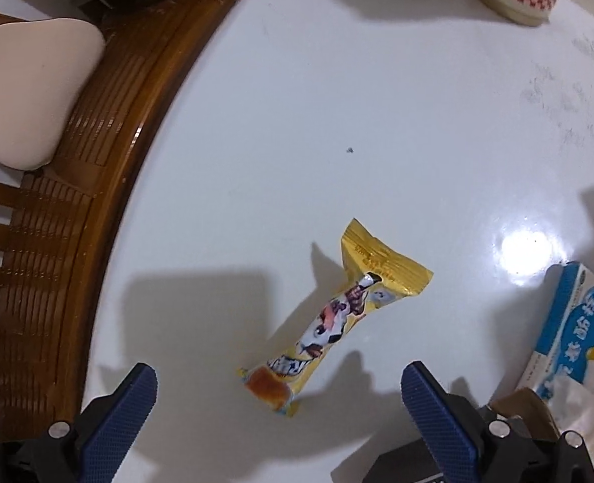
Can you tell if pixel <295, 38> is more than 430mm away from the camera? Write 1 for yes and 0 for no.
0
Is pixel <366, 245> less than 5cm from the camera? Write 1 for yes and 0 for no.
0
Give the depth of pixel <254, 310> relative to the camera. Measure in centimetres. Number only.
16.3
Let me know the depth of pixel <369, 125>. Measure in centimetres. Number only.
16.2
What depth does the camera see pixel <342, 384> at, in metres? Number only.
0.146
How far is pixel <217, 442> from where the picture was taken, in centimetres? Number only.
15.7
